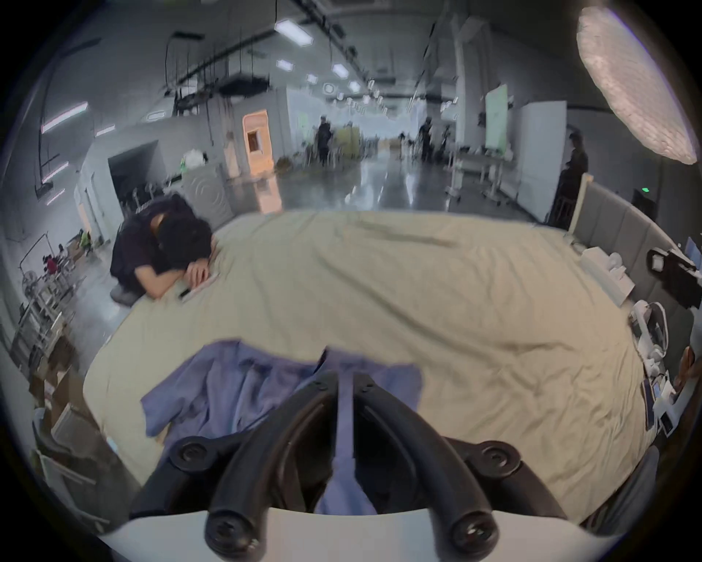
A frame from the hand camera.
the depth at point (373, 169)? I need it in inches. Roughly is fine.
I'd estimate 170 inches.
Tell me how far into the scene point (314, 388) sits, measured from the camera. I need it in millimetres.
85 millimetres, roughly.
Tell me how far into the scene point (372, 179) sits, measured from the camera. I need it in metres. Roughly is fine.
Roughly 3.64 metres.
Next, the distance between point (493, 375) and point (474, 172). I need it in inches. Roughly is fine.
Somewhere around 217 inches.
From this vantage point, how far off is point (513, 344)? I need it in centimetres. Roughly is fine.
Somewhere near 32 centimetres.
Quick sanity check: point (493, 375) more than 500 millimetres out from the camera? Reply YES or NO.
NO
